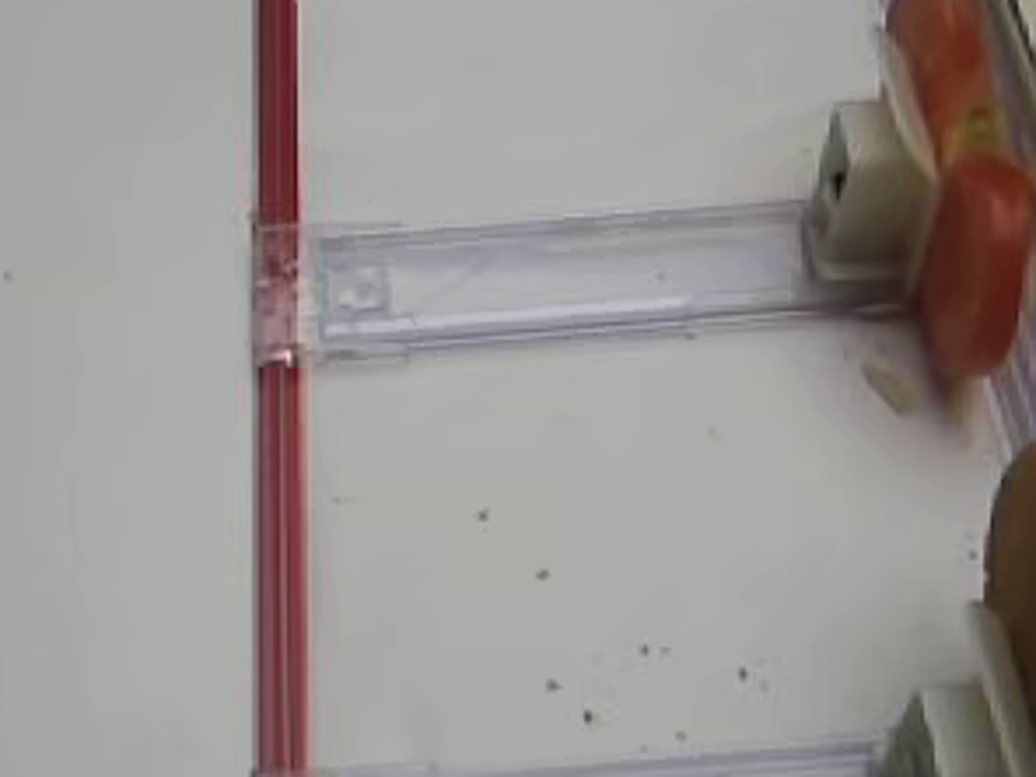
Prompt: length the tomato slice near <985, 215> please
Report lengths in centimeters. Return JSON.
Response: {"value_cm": 4.9}

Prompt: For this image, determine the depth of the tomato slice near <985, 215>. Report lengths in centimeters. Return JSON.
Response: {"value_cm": 34.2}

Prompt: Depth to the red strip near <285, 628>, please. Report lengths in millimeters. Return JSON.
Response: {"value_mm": 361}

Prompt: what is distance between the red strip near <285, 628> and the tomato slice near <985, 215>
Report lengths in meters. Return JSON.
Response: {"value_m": 0.166}

